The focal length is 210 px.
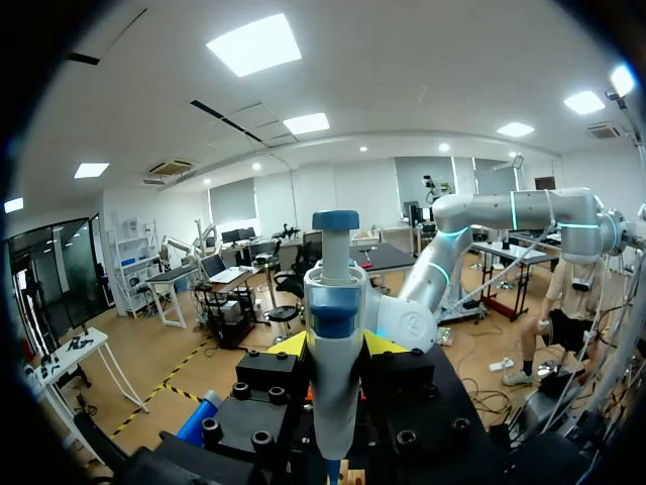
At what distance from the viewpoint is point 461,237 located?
1.647 feet

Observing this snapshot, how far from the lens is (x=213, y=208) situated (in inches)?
211.19

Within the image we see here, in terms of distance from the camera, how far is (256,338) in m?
2.182

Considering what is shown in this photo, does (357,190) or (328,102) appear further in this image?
(357,190)

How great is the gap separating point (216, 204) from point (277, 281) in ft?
13.971

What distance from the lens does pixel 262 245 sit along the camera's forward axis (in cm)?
505.6

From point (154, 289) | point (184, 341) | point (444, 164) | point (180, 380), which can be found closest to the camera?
point (180, 380)

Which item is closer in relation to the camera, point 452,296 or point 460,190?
point 452,296

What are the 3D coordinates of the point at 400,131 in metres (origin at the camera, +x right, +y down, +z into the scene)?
(1.183, -2.144, 3.244)

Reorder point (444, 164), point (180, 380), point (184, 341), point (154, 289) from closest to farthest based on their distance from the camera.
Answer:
1. point (180, 380)
2. point (184, 341)
3. point (154, 289)
4. point (444, 164)

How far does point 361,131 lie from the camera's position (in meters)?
3.304

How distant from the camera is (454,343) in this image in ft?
5.456

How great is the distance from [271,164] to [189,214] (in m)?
2.848

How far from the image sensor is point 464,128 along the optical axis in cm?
285.2

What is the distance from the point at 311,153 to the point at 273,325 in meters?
3.330

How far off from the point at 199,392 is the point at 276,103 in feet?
9.958

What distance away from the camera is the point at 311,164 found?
16.199 feet

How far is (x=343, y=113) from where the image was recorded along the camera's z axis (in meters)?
2.512

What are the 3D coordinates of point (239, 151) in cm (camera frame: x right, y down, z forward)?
(-170.9, -184.9, 332.3)

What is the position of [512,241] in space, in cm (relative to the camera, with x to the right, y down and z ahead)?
(265.0, -15.7, 236.0)

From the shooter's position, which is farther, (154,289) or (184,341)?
(154,289)

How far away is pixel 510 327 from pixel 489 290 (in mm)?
766

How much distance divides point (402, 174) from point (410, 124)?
6.687 feet
